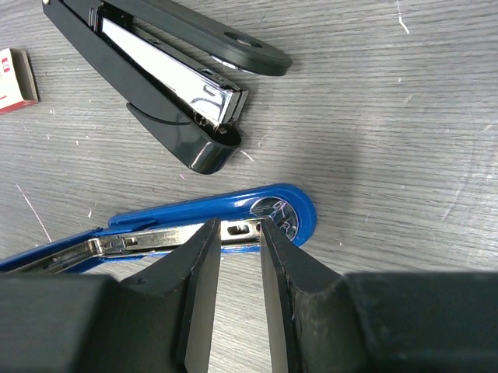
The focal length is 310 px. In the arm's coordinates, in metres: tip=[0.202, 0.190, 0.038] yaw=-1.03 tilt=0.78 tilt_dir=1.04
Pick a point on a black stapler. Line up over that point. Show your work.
Black stapler: at (187, 105)
Spot straight below the gripper: (253, 218)
Gap right in the image ≈ -0.033 m
Gap up in the image ≈ 0.058 m
Image right, in the arm's axes = (cos(yaw), sin(yaw)) = (cos(-1.03), sin(-1.03)) = (0.515, -0.857)
Image up, in the arm's axes = (-sin(yaw), cos(yaw)) = (0.857, 0.515)
Move = gap right × image right + gap up × image up = -0.033 × (0.515, -0.857) + 0.058 × (0.857, 0.515) = (0.033, 0.058) m
Target = tip + move = (0.202, 0.190) + (0.033, 0.058) = (0.235, 0.248) m
Distance to move = √(0.033² + 0.058²) = 0.067 m
Lined up before moving (within 0.02 m)? 0.067 ≥ 0.02, so no
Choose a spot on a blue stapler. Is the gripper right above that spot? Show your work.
Blue stapler: at (135, 235)
Spot straight below the gripper: (253, 218)
Gap right in the image ≈ -0.075 m
Gap up in the image ≈ -0.019 m
Image right, in the arm's axes = (cos(yaw), sin(yaw)) = (cos(-1.03), sin(-1.03)) = (0.515, -0.857)
Image up, in the arm's axes = (-sin(yaw), cos(yaw)) = (0.857, 0.515)
Move = gap right × image right + gap up × image up = -0.075 × (0.515, -0.857) + (-0.019) × (0.857, 0.515) = (-0.055, 0.054) m
Target = tip + move = (0.202, 0.190) + (-0.055, 0.054) = (0.147, 0.244) m
Distance to move = √((-0.055)² + 0.054²) = 0.077 m
Lined up (within 0.02 m)? 0.077 ≥ 0.02, so no
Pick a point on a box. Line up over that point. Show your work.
Box: at (18, 88)
Spot straight below the gripper: (253, 218)
Gap right in the image ≈ -0.193 m
Gap up in the image ≈ 0.076 m
Image right, in the arm's axes = (cos(yaw), sin(yaw)) = (cos(-1.03), sin(-1.03)) = (0.515, -0.857)
Image up, in the arm's axes = (-sin(yaw), cos(yaw)) = (0.857, 0.515)
Move = gap right × image right + gap up × image up = -0.193 × (0.515, -0.857) + 0.076 × (0.857, 0.515) = (-0.034, 0.205) m
Target = tip + move = (0.202, 0.190) + (-0.034, 0.205) = (0.168, 0.395) m
Distance to move = √((-0.034)² + 0.205²) = 0.208 m
Lined up before moving (within 0.02 m)? 0.208 ≥ 0.02, so no
